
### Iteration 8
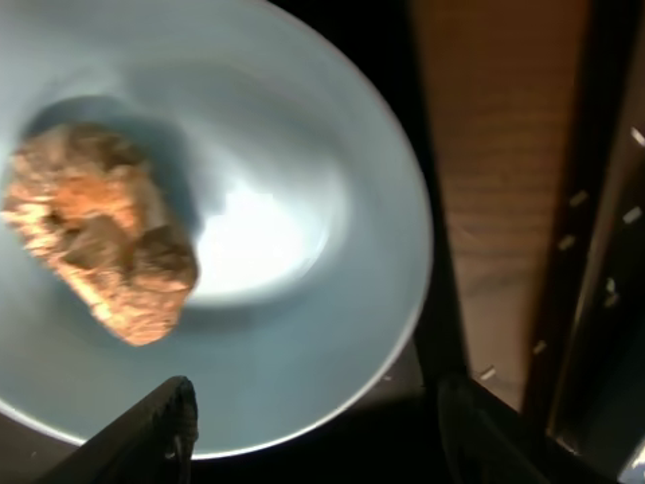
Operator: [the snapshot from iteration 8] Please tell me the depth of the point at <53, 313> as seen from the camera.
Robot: 12.3cm
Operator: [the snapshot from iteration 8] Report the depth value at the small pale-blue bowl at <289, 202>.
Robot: 13.5cm

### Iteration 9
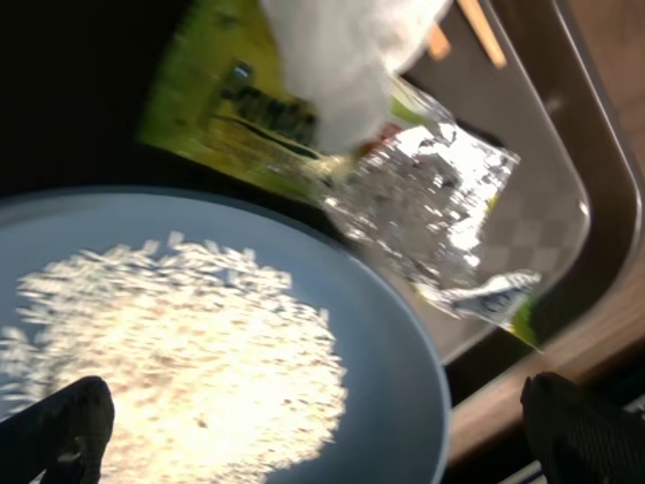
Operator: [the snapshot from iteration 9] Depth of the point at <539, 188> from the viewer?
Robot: 18.1cm
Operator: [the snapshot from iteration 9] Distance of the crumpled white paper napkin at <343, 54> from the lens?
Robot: 12.0cm

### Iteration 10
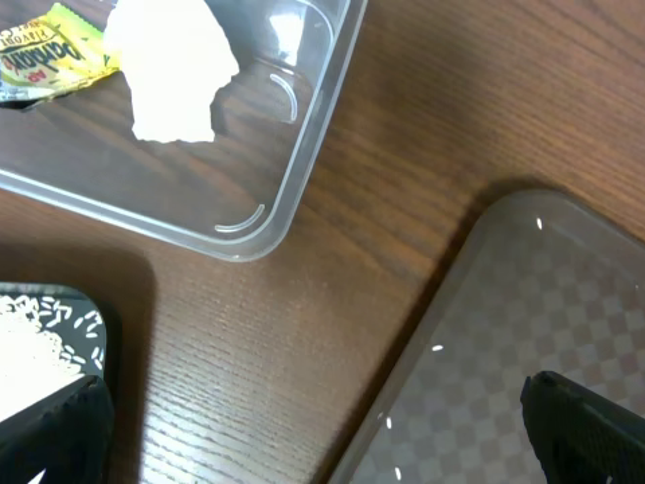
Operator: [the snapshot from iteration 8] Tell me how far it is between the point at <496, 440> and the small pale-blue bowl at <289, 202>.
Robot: 8.8cm
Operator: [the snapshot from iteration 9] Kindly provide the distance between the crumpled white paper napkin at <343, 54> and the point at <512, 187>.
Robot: 9.6cm
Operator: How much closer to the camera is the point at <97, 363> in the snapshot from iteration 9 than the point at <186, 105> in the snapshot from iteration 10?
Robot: 6.5cm
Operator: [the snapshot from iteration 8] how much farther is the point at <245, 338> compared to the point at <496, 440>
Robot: 7.5cm
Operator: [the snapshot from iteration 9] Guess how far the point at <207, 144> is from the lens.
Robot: 14.1cm
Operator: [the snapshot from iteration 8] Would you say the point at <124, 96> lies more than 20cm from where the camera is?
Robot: Nope
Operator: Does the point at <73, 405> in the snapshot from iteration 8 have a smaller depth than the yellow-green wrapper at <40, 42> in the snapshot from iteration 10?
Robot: Yep
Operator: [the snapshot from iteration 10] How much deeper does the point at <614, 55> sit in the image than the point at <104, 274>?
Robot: 4.7cm
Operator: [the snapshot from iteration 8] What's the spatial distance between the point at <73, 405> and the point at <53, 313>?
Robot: 2.6cm
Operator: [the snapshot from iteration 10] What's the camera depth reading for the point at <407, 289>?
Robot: 26.3cm
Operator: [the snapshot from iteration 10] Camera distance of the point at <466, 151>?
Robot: 27.5cm
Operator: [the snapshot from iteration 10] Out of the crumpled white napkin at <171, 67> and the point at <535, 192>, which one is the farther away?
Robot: The point at <535, 192>
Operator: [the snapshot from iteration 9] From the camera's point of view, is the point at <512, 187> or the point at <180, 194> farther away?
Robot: The point at <512, 187>
